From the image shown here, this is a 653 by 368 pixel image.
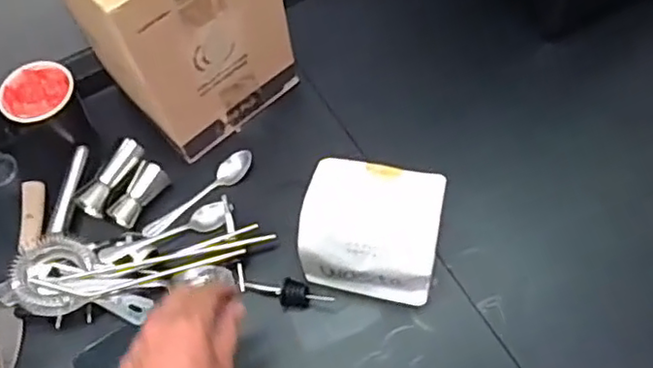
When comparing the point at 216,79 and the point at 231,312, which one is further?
the point at 216,79

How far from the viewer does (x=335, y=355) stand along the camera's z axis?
627 millimetres

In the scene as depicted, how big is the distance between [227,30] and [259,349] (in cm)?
32.3

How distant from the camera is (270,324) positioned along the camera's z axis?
652 millimetres

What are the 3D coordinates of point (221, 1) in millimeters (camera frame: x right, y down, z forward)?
(-100, -173, 608)

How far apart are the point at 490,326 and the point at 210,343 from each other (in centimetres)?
28.9

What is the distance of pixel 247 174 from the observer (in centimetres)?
72.1

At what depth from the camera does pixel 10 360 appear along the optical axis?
651 millimetres

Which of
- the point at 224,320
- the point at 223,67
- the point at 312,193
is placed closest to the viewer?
the point at 224,320

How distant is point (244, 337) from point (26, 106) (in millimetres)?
340

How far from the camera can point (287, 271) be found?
66.5 centimetres

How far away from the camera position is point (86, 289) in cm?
63.8

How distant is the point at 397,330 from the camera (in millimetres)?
631

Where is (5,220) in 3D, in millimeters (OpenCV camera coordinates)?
(-384, 43, 765)

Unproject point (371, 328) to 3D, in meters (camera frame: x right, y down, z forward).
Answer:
(0.045, 0.143, 0.634)

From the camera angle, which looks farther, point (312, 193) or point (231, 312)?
point (312, 193)

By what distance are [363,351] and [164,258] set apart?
0.735 ft

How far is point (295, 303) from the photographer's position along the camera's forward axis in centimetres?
63.8

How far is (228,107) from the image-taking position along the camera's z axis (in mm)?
721

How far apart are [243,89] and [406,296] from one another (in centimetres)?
29.1

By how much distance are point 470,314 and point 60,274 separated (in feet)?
1.353

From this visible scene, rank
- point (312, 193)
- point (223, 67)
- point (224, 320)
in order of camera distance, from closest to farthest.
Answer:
point (224, 320) < point (312, 193) < point (223, 67)
